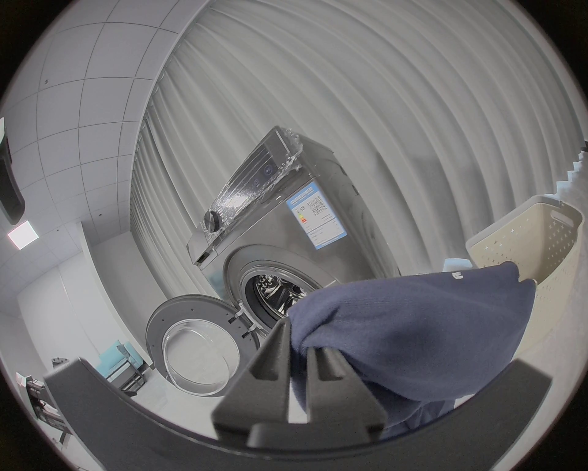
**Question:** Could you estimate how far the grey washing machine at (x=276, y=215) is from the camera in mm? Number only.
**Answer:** 316

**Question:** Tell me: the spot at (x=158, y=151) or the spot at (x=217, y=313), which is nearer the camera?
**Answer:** spot at (x=217, y=313)

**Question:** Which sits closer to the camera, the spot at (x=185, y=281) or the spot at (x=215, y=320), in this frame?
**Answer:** spot at (x=215, y=320)

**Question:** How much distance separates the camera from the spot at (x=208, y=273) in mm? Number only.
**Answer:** 559

